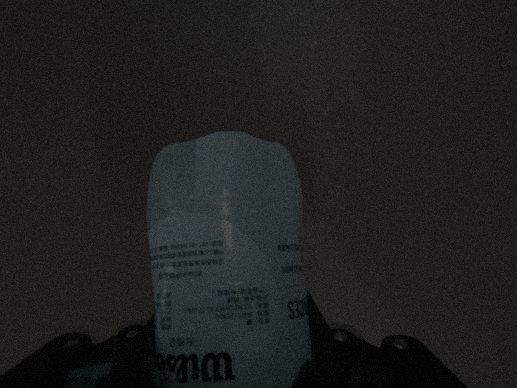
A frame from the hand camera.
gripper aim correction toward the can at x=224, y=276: Left by 0.1 cm / up by 4.3 cm.
